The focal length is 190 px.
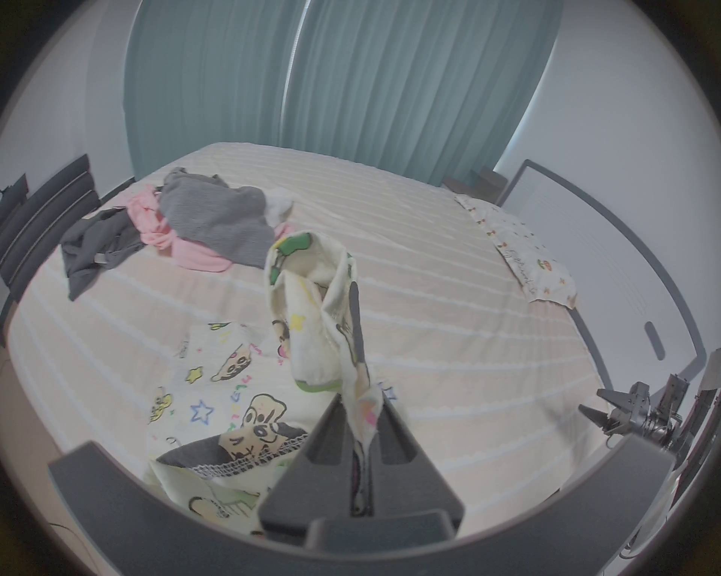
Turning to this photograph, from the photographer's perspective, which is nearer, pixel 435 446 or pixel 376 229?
pixel 435 446

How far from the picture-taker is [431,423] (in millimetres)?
235

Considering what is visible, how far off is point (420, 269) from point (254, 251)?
36.7 cm

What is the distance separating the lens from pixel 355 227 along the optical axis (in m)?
0.510

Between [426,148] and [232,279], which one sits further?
[426,148]

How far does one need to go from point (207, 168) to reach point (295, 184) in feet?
1.364

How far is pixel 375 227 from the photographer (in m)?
0.538

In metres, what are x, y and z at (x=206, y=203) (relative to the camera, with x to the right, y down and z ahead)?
(-0.264, -0.147, 0.267)

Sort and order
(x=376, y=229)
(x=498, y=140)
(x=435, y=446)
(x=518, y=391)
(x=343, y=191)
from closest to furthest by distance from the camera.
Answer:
(x=435, y=446), (x=518, y=391), (x=376, y=229), (x=343, y=191), (x=498, y=140)

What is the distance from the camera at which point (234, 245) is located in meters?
0.309

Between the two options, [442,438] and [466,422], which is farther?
[466,422]

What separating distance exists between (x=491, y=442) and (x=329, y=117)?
1.657m

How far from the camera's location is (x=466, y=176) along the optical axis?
1370 millimetres

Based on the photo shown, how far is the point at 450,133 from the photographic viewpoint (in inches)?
43.48

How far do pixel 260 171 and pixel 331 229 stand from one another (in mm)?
478

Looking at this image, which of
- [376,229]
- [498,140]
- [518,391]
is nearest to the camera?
[518,391]

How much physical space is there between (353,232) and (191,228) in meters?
0.357

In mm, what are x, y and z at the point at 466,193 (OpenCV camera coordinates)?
(830, -732, 1292)

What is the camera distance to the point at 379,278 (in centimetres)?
40.1

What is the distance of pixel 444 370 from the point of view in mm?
298

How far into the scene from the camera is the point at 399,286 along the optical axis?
402 millimetres

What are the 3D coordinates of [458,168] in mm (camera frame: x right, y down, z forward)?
(809, -981, 1329)

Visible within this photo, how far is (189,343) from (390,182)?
1.006 m
